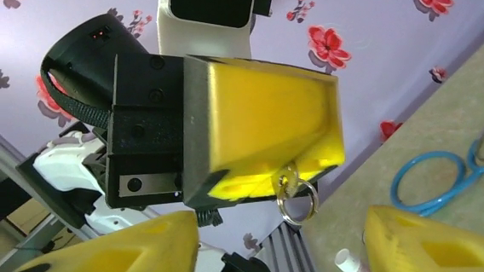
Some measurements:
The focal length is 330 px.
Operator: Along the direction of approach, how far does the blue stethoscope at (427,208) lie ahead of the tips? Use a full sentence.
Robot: For the fingertips to be even with the blue stethoscope at (427,208), the arm must advance 27.3 cm.
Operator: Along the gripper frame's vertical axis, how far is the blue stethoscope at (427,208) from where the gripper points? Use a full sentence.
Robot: For the arm to point straight at the blue stethoscope at (427,208), its up/down shift in the gripper's own frame is 25.8 cm down.
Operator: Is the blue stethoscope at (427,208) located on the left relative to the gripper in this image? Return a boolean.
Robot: False
